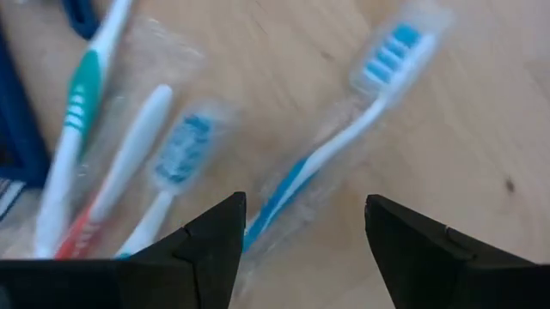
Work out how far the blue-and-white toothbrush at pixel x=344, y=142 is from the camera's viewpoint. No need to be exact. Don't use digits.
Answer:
Twelve centimetres.
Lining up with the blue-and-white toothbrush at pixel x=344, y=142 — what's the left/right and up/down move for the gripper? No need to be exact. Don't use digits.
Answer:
Two centimetres to the right; two centimetres up.
